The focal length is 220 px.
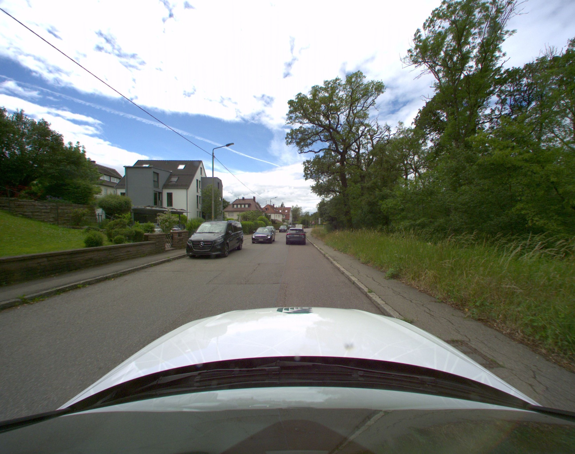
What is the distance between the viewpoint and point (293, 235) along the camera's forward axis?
17.8 m

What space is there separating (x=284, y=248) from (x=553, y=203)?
1211cm

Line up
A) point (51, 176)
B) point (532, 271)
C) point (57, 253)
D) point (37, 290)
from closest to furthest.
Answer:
point (532, 271) < point (37, 290) < point (57, 253) < point (51, 176)

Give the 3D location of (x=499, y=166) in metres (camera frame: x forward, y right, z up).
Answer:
(9.03, 8.75, 2.46)

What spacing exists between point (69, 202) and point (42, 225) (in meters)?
3.65

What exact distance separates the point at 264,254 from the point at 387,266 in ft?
21.3

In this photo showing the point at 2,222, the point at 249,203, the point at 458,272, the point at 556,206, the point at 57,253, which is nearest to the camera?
the point at 458,272

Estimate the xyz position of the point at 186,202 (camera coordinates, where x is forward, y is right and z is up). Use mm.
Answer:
(35618, -17477, 3778)

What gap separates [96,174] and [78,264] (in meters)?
15.1

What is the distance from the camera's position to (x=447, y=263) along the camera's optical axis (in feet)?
15.1

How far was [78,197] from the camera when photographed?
12749 mm

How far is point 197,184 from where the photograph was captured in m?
39.9

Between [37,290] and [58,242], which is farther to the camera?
[58,242]

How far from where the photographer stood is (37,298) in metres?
4.60

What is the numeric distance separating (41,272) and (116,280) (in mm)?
1905

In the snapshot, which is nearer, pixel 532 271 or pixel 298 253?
pixel 532 271

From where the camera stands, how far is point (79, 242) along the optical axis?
8.64 metres

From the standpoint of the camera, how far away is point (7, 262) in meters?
5.30

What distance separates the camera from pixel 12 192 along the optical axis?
12.2 metres

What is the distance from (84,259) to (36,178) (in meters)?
10.7

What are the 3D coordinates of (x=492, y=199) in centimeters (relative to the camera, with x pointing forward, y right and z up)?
(865, 807, 103)

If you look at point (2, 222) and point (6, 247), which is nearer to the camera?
point (6, 247)

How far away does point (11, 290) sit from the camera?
4.73 meters
